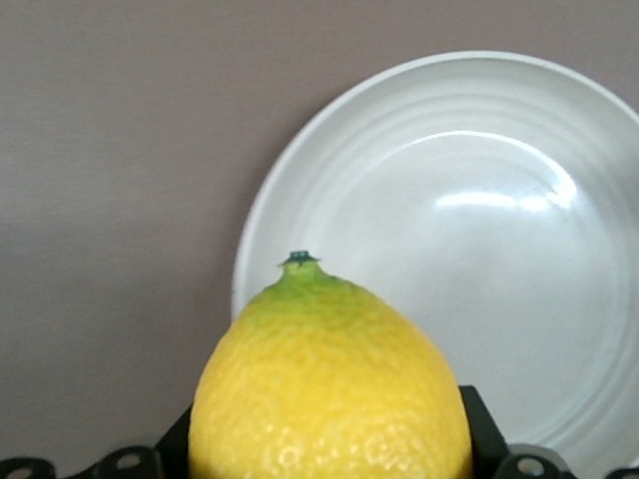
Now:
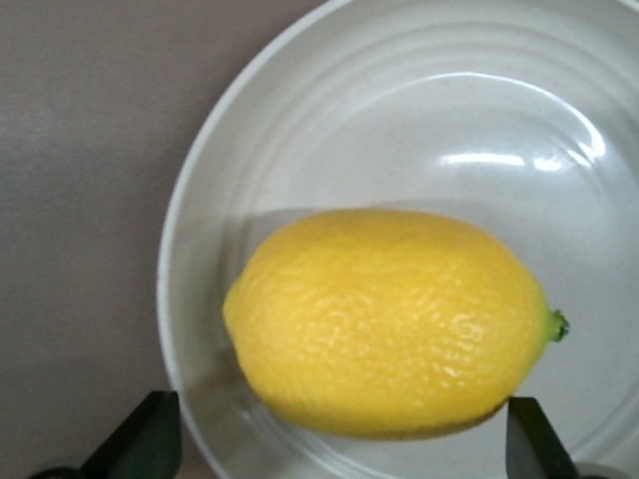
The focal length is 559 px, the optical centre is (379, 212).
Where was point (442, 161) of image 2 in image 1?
[444, 199]
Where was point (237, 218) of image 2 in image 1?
[290, 246]
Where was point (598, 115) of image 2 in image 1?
[564, 160]
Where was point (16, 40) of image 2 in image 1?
[120, 116]
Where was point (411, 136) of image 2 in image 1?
[420, 181]
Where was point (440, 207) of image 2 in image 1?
[444, 235]
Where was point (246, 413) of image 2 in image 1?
hidden
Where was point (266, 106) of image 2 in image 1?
[311, 161]
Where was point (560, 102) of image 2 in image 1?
[534, 152]
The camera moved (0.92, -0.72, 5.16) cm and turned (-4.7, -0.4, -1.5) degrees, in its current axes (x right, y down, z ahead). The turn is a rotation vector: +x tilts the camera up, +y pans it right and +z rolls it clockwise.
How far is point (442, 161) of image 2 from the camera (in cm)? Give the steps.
Same point in image 1: (444, 199)
Lens distortion: small
With the camera's turn undone = (444, 199) rotated by (4.7, 0.4, 1.5) degrees = (449, 155)
Parallax in x = 449 - 442 = 7 px, too small to triangulate
Depth by eye ≈ 18.3 cm
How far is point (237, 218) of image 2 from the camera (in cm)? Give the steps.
Same point in image 1: (290, 246)
Lens distortion: small
With the camera's turn undone = (290, 246) rotated by (4.7, 0.4, 1.5) degrees = (294, 198)
Parallax in x = 294 - 237 = 57 px
Pixels from centre = 294 - 379 = -85 px
Depth = (focal length · move right - pixels from centre · move ahead) / parallax = (559 · 0.92 - (-85) · 5.16) / 57 = (514.28 - (-438.6)) / 57 = 952.88 / 57 = 16.7 cm
